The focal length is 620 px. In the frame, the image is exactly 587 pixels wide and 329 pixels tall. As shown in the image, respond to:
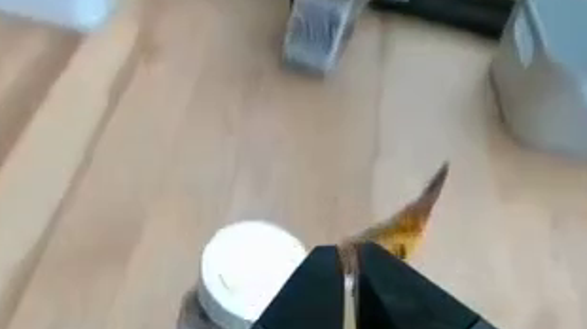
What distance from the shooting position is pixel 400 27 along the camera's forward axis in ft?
1.934

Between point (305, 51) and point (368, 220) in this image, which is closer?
point (368, 220)

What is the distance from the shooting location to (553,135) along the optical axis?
488 mm

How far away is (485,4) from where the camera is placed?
62.0 cm

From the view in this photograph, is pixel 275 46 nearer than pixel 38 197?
No

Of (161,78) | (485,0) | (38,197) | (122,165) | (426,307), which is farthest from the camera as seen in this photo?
(485,0)

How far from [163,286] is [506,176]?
0.277 m

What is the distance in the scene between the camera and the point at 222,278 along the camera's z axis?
228 mm

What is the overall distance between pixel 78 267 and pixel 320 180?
171 millimetres

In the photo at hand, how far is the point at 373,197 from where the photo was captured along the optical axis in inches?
16.75

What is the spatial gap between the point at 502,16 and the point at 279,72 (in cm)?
25.9

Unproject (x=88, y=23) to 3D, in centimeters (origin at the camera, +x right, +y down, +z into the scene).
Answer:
(-16.0, -11.0, 47.3)

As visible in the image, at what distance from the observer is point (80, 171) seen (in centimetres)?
38.3

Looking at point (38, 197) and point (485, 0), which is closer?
point (38, 197)

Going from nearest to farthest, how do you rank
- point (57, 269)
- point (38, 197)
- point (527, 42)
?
point (57, 269) < point (38, 197) < point (527, 42)

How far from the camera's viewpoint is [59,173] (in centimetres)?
37.8

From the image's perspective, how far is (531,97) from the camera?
48.4 centimetres

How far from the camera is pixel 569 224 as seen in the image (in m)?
0.453

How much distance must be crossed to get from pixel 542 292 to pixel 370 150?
15.2 cm

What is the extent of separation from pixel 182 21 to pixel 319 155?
0.579ft

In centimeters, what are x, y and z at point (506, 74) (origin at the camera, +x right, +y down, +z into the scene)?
(18.1, -7.7, 52.5)

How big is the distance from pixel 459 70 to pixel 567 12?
107mm

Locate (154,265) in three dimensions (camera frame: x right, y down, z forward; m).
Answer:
(-0.080, 0.058, 0.348)
